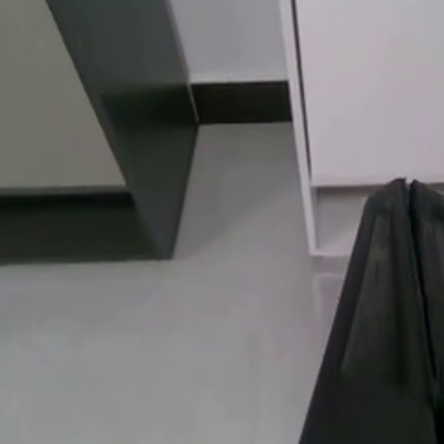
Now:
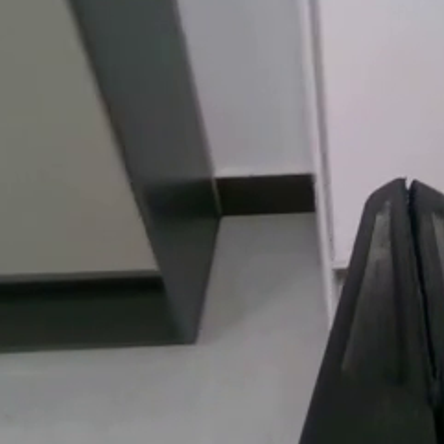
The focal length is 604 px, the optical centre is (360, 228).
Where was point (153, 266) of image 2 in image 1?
[122, 182]
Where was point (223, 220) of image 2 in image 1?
[201, 128]
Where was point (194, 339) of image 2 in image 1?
[171, 254]
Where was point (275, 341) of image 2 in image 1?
[254, 258]
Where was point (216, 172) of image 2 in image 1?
[191, 78]
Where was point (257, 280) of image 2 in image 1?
[235, 194]
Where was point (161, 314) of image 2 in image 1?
[133, 229]
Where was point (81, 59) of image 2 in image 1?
out of view
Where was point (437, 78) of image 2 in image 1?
out of view
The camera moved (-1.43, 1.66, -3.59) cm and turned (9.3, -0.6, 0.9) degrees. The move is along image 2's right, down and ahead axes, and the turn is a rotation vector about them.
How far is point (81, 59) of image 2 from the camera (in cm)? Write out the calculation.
Same point in image 1: out of view, so can't triangulate
Estimated depth ≈ 50.9 cm
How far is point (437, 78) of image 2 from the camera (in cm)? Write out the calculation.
Same point in image 1: out of view, so can't triangulate
Estimated depth ≈ 53.5 cm
